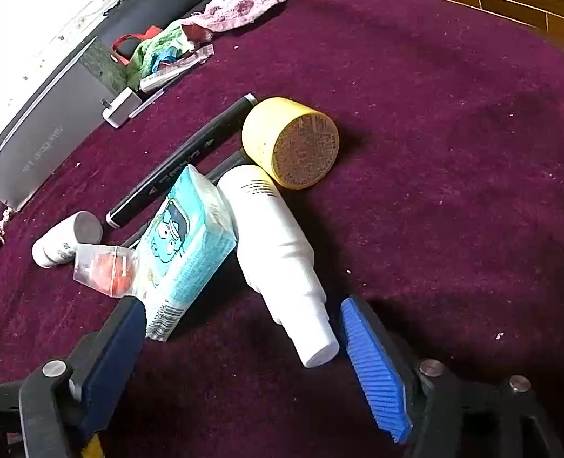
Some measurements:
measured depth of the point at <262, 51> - 0.278 m.
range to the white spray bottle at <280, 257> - 0.123 m.
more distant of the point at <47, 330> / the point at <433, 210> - The point at <47, 330>.
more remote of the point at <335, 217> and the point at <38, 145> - The point at <38, 145>.
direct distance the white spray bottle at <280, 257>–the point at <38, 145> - 0.452 m.
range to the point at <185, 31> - 0.337 m.
